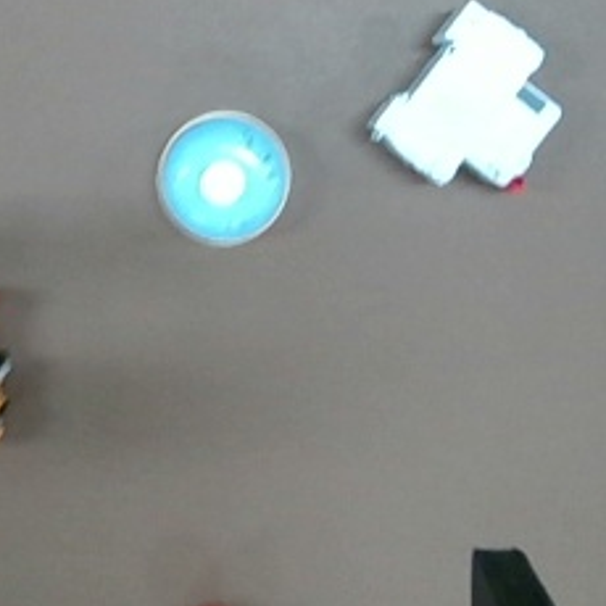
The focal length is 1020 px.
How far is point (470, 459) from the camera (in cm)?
51.5
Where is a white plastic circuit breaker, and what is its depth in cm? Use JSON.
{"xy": [475, 114], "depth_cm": 46.6}
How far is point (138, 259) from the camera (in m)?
0.508
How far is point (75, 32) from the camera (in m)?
0.499
